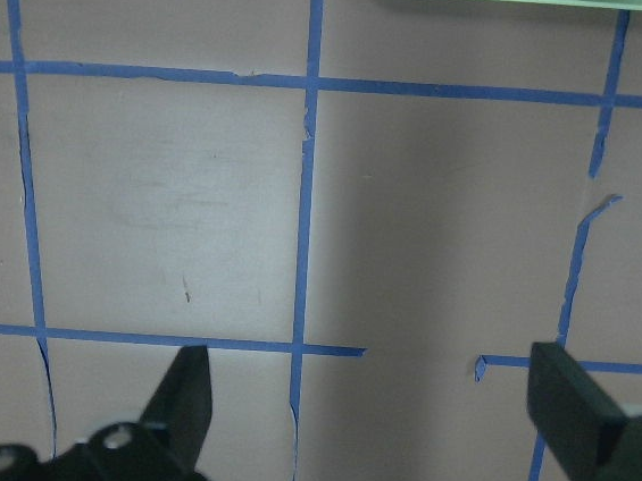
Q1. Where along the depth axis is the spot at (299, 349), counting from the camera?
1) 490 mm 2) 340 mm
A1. 1)

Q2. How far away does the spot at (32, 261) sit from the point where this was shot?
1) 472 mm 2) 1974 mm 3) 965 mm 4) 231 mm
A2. 1)

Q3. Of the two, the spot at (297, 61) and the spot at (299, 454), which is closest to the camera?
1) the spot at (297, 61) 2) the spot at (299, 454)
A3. 1)

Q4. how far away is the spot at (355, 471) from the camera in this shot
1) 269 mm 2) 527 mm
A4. 2)

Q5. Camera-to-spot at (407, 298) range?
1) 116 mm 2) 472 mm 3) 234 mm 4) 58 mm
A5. 2)

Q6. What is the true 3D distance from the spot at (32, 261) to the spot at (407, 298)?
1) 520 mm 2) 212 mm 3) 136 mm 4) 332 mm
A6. 4)

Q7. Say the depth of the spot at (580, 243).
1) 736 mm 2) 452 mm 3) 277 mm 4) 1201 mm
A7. 2)

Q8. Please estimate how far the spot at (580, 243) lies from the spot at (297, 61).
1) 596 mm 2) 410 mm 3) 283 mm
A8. 3)

